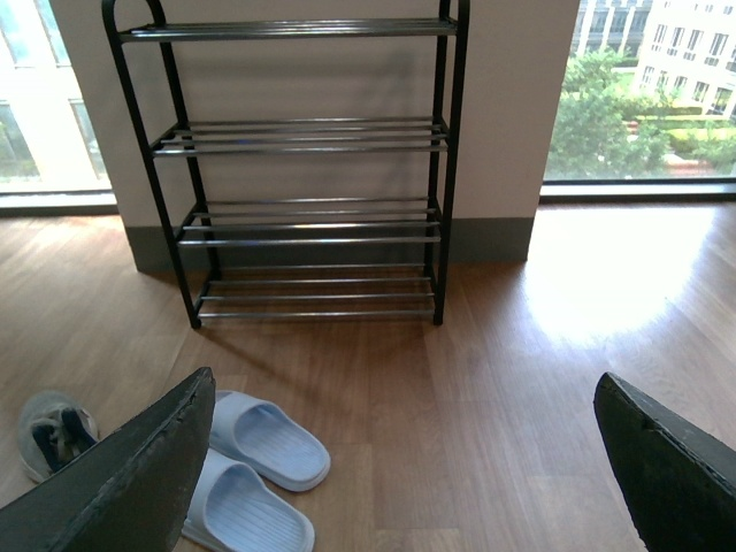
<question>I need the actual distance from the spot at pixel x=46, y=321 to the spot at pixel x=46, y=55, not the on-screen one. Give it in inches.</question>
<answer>about 30.7 inches</answer>
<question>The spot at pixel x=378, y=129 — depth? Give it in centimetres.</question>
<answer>about 88.8 centimetres</answer>
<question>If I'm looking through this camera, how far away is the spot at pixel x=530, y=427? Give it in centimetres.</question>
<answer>about 70.4 centimetres</answer>
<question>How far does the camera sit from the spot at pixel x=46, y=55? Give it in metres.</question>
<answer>about 1.219 metres</answer>
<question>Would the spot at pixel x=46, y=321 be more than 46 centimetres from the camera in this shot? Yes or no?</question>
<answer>yes</answer>
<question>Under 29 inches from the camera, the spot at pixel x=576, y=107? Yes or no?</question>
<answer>no</answer>
